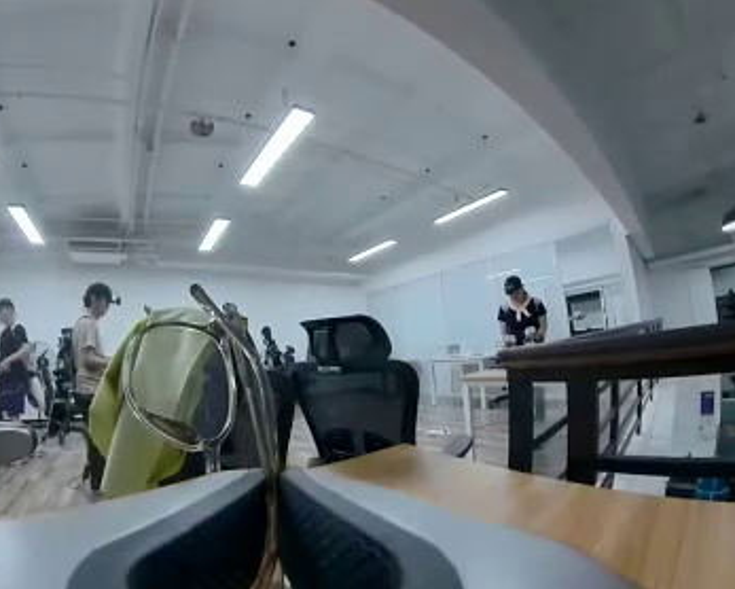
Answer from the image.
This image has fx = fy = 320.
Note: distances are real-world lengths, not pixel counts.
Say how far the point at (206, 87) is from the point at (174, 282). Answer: 336 centimeters
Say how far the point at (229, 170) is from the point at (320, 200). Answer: 164 centimeters
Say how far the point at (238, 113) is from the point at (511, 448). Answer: 375 centimeters
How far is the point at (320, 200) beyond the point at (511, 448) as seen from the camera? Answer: 450 centimeters
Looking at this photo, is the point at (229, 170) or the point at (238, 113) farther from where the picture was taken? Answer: the point at (229, 170)
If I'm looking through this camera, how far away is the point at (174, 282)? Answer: 478 centimeters
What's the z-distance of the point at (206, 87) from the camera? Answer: 262 centimeters
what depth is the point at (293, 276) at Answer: 587 centimeters
